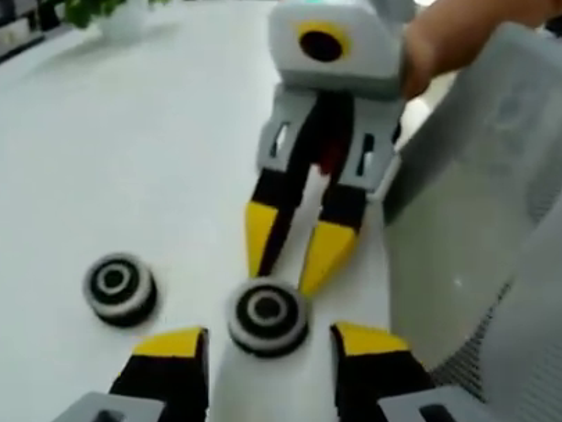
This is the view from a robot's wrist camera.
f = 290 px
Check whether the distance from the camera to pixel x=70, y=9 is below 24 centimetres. nope
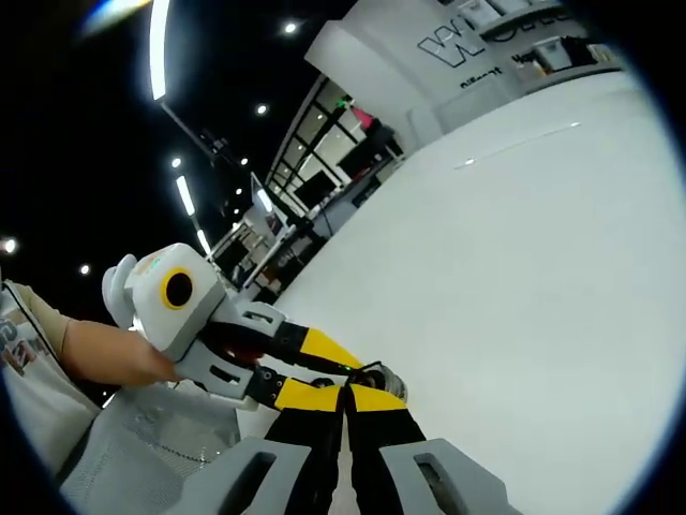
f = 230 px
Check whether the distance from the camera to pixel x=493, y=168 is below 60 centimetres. yep
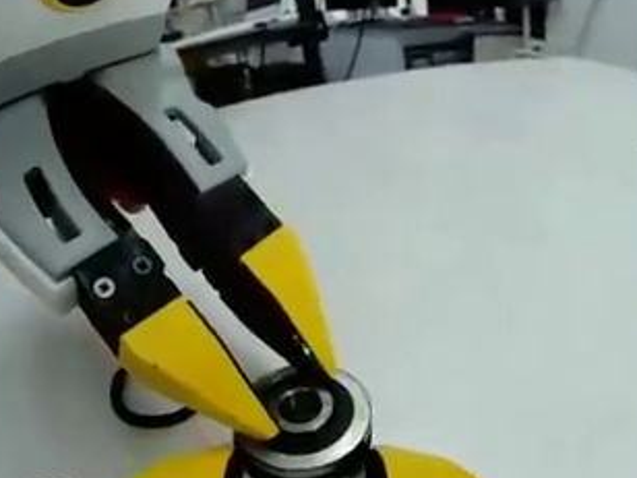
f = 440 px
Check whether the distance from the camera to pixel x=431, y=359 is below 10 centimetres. nope
